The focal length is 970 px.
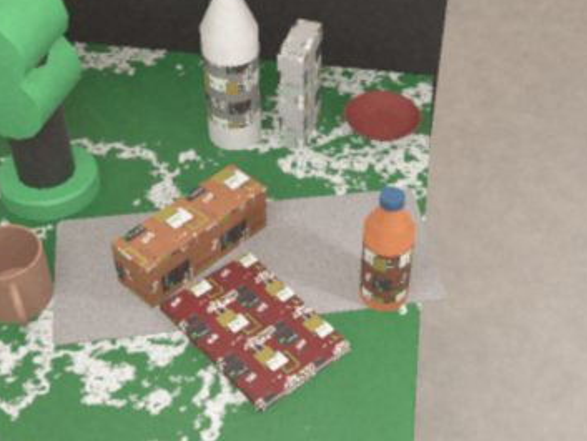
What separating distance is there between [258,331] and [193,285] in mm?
111

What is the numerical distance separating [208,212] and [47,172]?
0.228 meters

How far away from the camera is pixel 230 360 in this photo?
115.6cm

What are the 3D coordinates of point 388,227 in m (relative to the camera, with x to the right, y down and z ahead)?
(0.110, 0.008, 1.128)

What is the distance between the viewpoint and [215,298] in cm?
122.2

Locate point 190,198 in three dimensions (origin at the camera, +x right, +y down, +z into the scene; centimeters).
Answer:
(-13.0, -2.7, 126.1)

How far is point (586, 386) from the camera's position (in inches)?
74.64

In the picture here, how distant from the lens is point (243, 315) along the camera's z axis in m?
1.203

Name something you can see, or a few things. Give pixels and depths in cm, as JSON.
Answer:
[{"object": "box", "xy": [300, 84], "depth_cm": 135.2}, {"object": "book", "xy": [255, 330], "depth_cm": 118.6}, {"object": "bottle", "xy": [230, 60], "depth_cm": 132.6}]

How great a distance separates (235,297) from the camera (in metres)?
1.224

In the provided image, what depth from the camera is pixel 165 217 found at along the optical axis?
1238 millimetres

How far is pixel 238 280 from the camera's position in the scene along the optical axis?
1243mm

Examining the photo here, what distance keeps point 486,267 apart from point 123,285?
1.081m

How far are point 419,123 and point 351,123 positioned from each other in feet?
0.335

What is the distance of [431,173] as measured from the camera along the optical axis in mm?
2340
